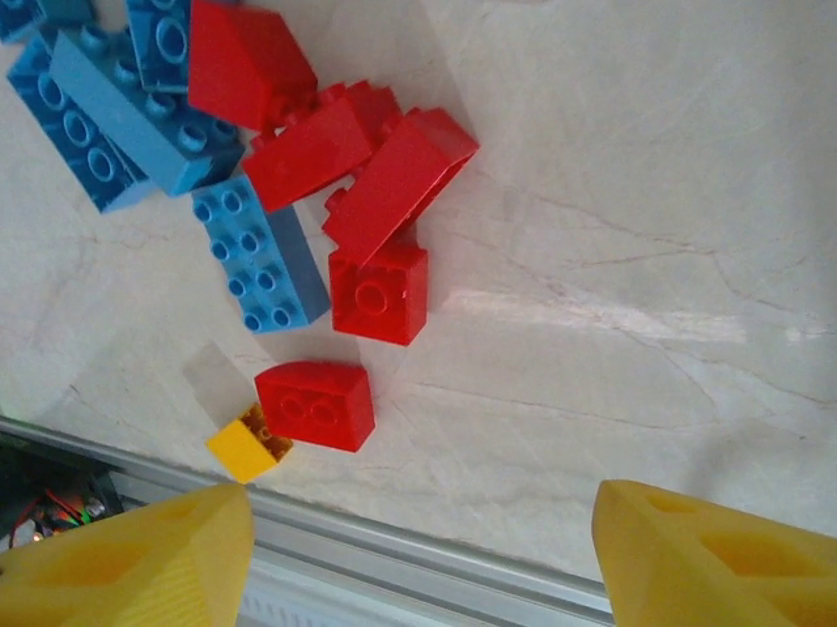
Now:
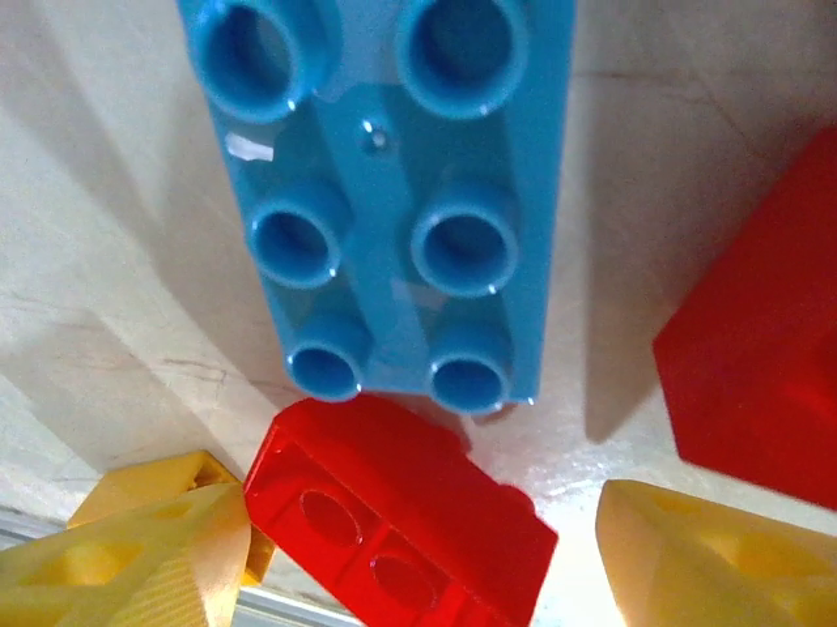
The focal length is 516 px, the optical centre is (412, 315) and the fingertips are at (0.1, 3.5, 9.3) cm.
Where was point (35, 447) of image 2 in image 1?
[196, 418]
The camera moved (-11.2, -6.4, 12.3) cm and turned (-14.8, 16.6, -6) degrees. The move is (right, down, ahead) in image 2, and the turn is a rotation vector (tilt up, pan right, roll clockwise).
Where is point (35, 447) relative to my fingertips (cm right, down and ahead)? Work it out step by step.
Match in image 1: (196, 418)
Lens distortion: small
Corrected for the turn = (196, 418) rotated by (14.8, -16.6, 6) degrees = (-10, 253)
Disparity in y = 253 - 447 = -194 px
Pixels from centre = 253 - 315 = -62 px
Depth = (focal length * move down - pixels from centre * move ahead) / disparity = (516 * (-6.4) - (-62) * 12.3) / (-194) = (-3302.4 - (-762.6)) / (-194) = -2539.8 / (-194) = 13.1 cm
Right of the camera = (x - centre x) * depth / focal length = (35 - 412) * 13.1 / 516 = -9.6 cm
Down from the camera = (y - centre y) * depth / focal length = (447 - 315) * 13.1 / 516 = 3.4 cm
Offset = (right, down, depth) - fingertips = (-9.6, 3.4, 13.1) - (0.1, 3.5, 9.3) = (-9.7, -0.1, 3.8) cm
Between the fingers? no
